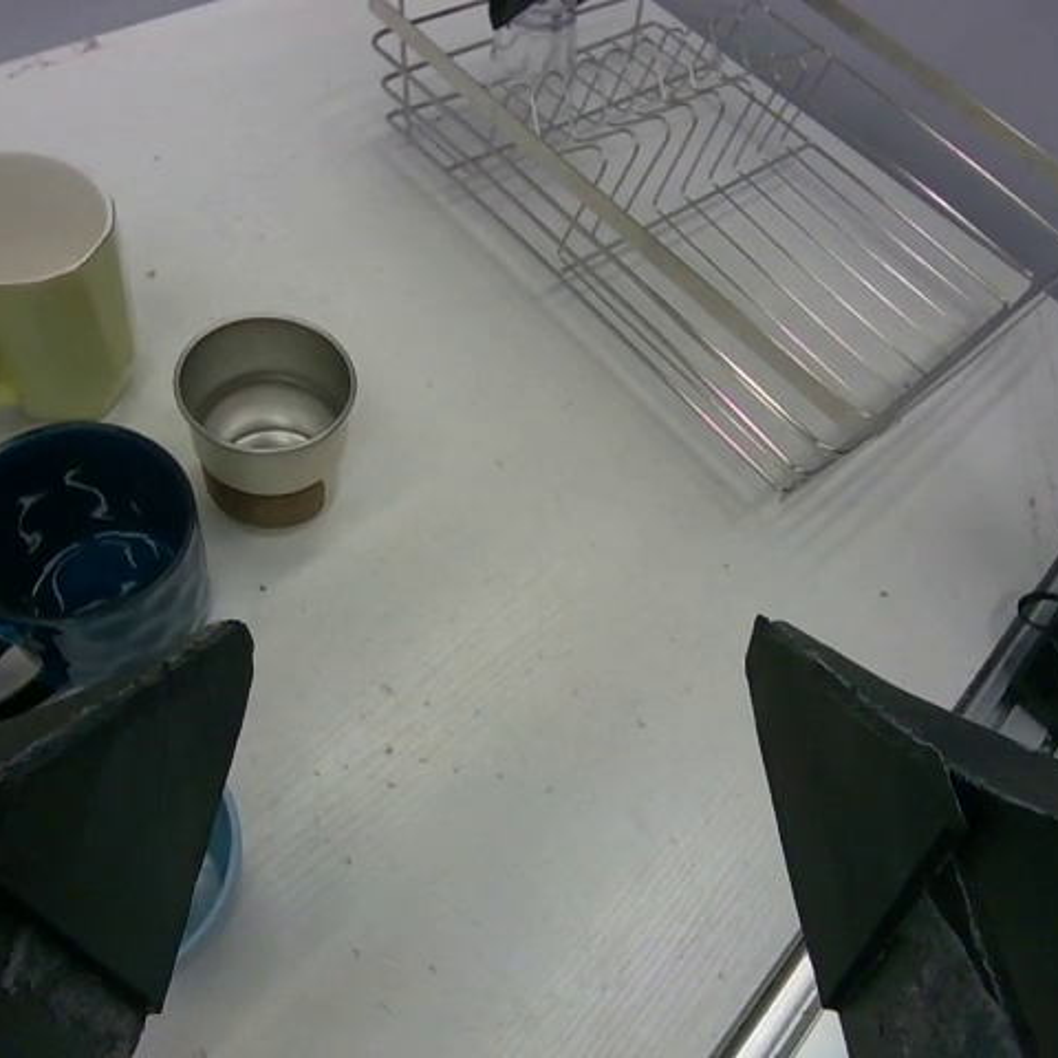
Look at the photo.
(1) Using pixel coordinates with the origin at the top-left corner, does the navy mug at [71, 530] have a smaller x value than the metallic cup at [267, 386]?
Solution: yes
(2) After turning the image 90 degrees counterclockwise, is the metallic cup below or above the cream mug at [7, 232]?
Solution: above
(3) Would the navy mug at [71, 530] have to move rightward in the picture to reach its centre?
Solution: yes
(4) Pulling the cream mug at [7, 232] to centre it in the picture: is the trailing edge its right or left side?
Solution: left
